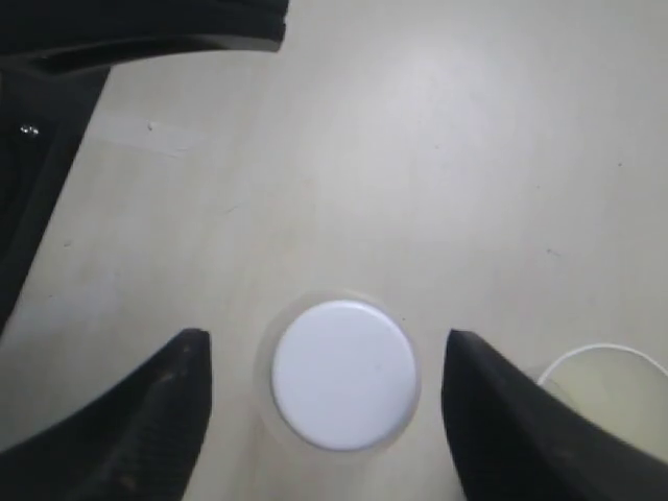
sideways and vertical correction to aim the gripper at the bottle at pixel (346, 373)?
right: 0.4 cm, down: 1.3 cm

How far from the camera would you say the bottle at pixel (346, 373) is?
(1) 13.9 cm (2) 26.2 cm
1

